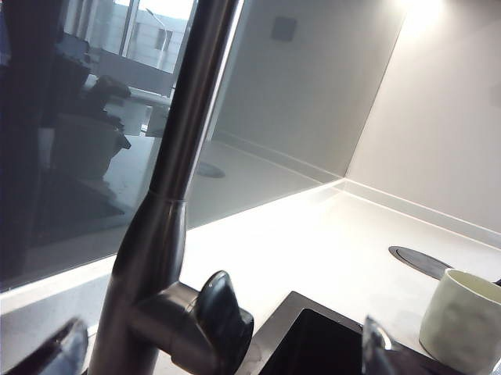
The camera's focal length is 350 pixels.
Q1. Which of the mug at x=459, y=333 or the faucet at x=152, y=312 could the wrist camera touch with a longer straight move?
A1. the mug

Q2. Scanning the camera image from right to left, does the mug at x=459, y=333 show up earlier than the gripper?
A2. yes

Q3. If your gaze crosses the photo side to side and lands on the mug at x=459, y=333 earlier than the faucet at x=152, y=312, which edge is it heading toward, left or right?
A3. left

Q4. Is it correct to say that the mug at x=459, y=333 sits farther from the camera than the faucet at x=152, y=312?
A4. yes

